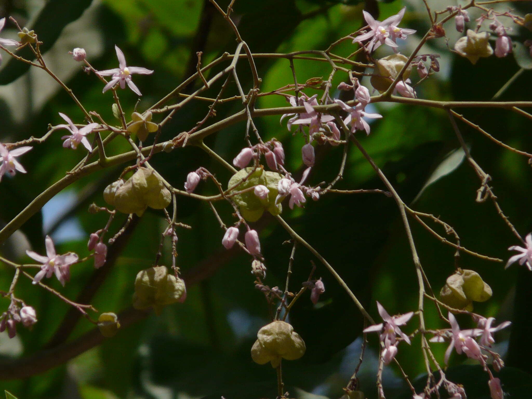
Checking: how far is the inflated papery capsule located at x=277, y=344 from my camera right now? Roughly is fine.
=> 32 centimetres
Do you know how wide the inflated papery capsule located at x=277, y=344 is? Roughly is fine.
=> 2 centimetres
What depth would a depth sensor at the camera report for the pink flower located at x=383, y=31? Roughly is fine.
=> 34 centimetres
